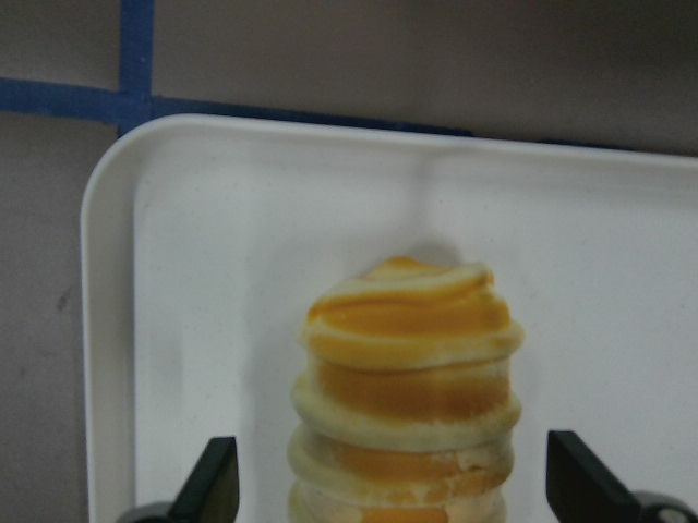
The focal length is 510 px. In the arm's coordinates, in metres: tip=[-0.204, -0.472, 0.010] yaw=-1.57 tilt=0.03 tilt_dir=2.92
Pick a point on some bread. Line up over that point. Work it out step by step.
Bread: at (404, 372)
Going straight down, the gripper lands at: (388, 443)
Error right in the image ≈ 0.003 m
Error up in the image ≈ 0.033 m
Image right, in the arm's axes = (cos(yaw), sin(yaw)) = (cos(-1.57), sin(-1.57)) = (0.001, -1.000)
Image up, in the arm's axes = (-sin(yaw), cos(yaw)) = (1.000, 0.001)
Move = error right × image right + error up × image up = 0.003 × (0.001, -1.000) + 0.033 × (1.000, 0.001) = (0.033, -0.003) m
Goal = tip + move = (-0.204, -0.472) + (0.033, -0.003) = (-0.171, -0.475) m
Distance to move = √(0.033² + (-0.003)²) = 0.033 m
Lined up to begin with (within 0.02 m)? 0.033 ≥ 0.02, so no
